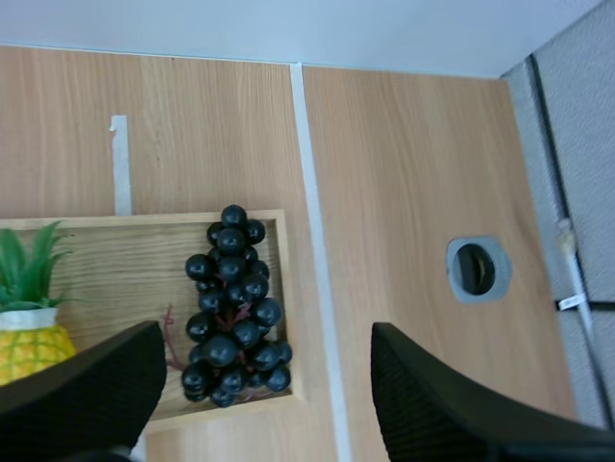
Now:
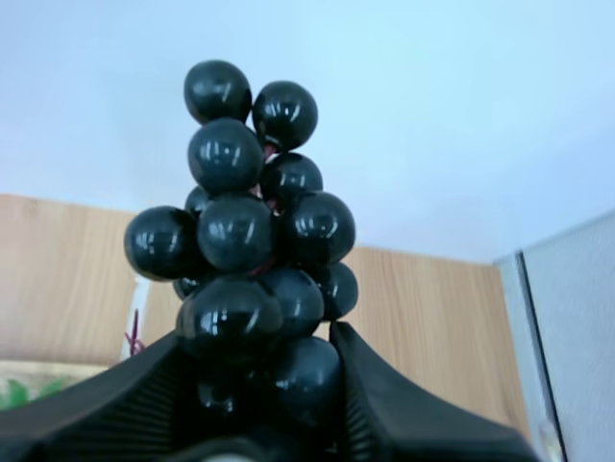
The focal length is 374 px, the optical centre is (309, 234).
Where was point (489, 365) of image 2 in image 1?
[500, 182]
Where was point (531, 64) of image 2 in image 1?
out of view
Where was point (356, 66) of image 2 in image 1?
out of view
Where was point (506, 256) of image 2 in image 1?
[516, 65]
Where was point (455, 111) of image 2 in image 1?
out of view
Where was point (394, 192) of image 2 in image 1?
out of view
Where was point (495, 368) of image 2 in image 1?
[506, 184]
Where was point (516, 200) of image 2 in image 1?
out of view
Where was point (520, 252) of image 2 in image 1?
[531, 57]
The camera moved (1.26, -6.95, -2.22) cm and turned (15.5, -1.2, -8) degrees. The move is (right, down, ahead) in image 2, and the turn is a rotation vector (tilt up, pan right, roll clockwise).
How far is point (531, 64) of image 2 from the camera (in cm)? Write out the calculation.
Match in image 1: out of view, so can't triangulate
Depth: about 20.1 cm
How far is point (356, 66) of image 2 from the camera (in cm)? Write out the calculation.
Match in image 1: out of view, so can't triangulate
Depth: about 20.7 cm
